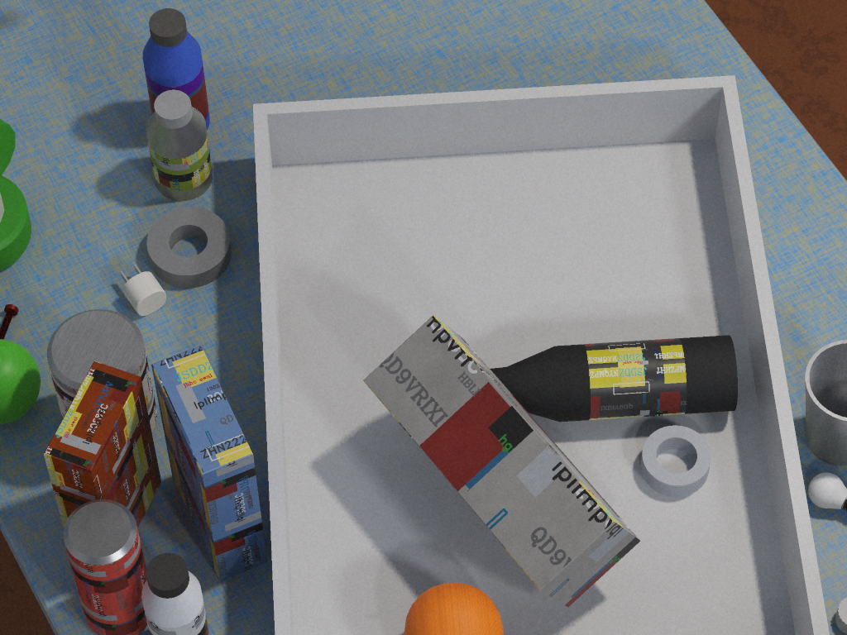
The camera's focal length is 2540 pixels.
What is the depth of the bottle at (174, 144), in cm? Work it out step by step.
Real span ≈ 4.9 cm
Endpoints: (149, 149), (207, 140)
Span in pixels = sqrt((207 - 149)^2 + (149 - 140)^2) = 59 px
Depth = focal length * real span / span in pixels = 2540 * 4.9 / 59 = 210.9 cm
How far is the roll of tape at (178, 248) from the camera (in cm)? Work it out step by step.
Real span ≈ 6.7 cm
Endpoints: (148, 253), (229, 241)
Span in pixels = sqrt((229 - 148)^2 + (253 - 241)^2) = 82 px
Depth = focal length * real span / span in pixels = 2540 * 6.7 / 82 = 207.5 cm
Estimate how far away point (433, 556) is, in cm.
195.1
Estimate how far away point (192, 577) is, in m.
1.842
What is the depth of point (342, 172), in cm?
214.5
